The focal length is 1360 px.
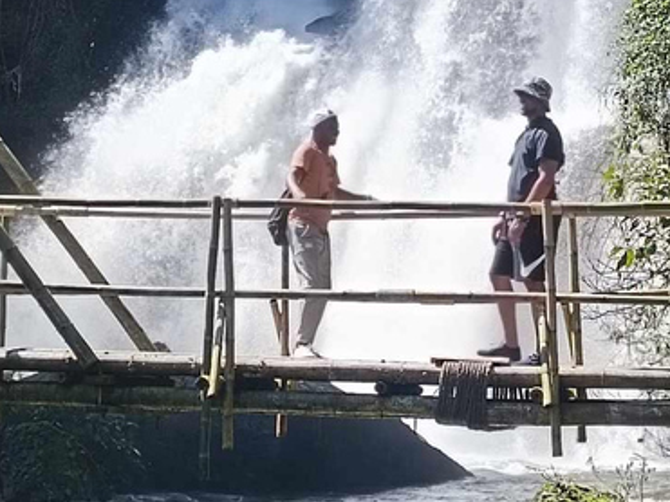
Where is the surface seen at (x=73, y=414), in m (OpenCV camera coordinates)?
(-2.67, 1.66, 14.10)

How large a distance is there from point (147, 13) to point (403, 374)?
18.4m

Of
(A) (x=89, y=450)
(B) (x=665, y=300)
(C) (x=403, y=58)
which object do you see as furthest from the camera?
(C) (x=403, y=58)

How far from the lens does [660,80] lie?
12.7 metres

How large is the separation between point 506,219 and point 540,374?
4.24 ft

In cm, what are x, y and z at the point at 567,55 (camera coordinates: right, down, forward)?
(355, -299, 2044)

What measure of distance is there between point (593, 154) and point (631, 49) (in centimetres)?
435

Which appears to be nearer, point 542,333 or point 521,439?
point 542,333

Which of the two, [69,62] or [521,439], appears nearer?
[521,439]

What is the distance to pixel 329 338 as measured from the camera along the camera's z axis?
58.2ft

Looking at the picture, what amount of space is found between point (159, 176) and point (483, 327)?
20.1ft

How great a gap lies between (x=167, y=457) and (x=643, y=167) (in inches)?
244

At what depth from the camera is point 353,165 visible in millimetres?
20224

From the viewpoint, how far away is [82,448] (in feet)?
47.2

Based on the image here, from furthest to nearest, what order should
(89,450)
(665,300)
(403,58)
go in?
(403,58) → (89,450) → (665,300)

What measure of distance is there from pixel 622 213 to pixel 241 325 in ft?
38.6

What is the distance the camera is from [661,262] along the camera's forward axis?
11857 mm

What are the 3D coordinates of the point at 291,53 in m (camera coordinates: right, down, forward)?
(-0.73, -3.32, 22.73)

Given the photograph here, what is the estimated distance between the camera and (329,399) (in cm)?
735

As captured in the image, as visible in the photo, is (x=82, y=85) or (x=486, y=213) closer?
(x=486, y=213)

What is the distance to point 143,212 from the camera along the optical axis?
8.30 m

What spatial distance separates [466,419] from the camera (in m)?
7.04

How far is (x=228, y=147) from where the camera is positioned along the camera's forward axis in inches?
822
